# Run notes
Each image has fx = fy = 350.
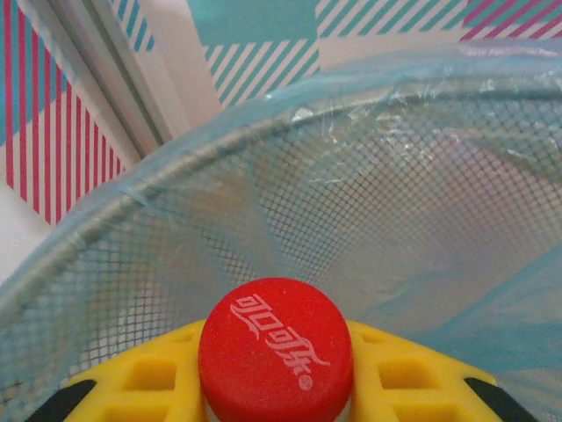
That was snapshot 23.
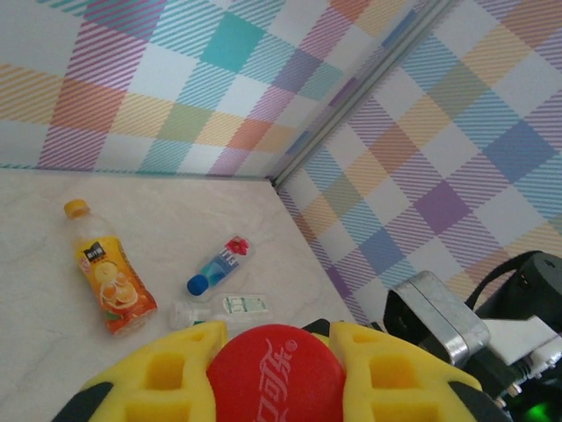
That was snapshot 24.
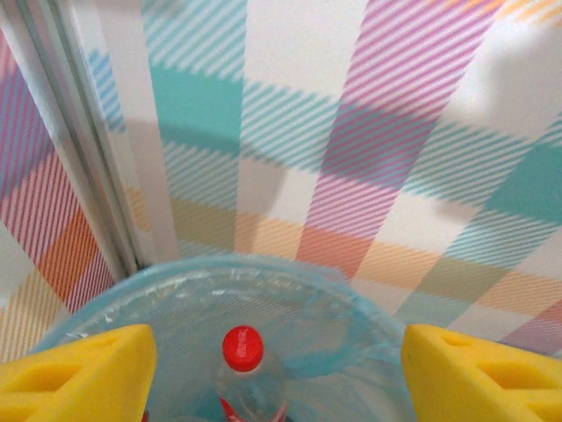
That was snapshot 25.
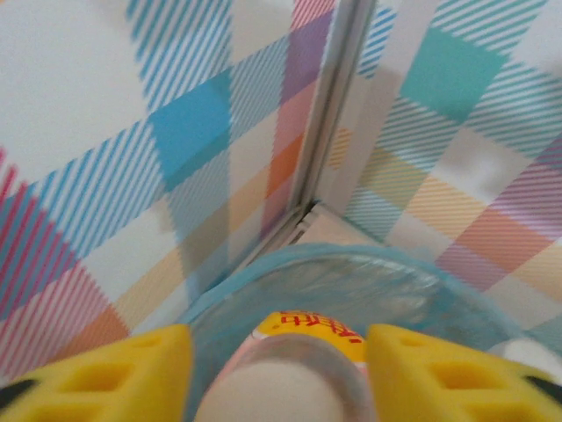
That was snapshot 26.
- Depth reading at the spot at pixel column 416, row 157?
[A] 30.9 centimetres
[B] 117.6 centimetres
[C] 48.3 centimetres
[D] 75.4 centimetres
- C
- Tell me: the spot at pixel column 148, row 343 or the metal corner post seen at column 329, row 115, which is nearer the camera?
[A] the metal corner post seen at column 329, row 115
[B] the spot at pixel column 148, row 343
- B
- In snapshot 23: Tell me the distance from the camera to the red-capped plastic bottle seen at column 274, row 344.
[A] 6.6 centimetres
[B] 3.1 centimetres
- A
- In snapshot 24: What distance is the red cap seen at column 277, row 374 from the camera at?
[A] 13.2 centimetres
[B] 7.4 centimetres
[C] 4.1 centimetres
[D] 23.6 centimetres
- B
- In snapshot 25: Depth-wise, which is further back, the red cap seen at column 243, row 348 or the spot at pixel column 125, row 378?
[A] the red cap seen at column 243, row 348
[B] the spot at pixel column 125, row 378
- A
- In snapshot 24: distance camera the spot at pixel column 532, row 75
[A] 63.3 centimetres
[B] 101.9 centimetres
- A
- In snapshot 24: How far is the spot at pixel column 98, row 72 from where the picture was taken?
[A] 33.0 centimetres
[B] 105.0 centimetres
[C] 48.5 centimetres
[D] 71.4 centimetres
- C
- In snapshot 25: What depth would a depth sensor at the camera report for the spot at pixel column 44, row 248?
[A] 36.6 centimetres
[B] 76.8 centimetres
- A
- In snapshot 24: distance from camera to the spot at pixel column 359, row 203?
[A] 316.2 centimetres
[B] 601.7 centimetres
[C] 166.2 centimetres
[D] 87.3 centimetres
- D
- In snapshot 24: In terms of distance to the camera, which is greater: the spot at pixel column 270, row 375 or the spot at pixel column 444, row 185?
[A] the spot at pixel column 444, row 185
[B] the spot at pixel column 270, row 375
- A
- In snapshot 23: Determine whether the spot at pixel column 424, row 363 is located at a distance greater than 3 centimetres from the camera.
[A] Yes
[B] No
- A
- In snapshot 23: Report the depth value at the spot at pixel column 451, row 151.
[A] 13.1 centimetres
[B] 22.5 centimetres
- A
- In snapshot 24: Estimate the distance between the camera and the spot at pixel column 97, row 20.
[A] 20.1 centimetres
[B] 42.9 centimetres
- B
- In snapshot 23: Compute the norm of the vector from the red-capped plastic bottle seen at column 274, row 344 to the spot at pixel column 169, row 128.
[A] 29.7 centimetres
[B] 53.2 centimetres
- A
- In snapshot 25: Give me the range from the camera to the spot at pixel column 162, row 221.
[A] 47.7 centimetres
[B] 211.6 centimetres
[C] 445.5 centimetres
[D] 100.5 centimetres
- A
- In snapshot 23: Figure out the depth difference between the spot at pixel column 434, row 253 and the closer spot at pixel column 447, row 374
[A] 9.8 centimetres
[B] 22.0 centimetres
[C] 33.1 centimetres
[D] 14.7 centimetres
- A
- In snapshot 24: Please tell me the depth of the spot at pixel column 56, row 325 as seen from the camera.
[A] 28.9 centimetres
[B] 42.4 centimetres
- B
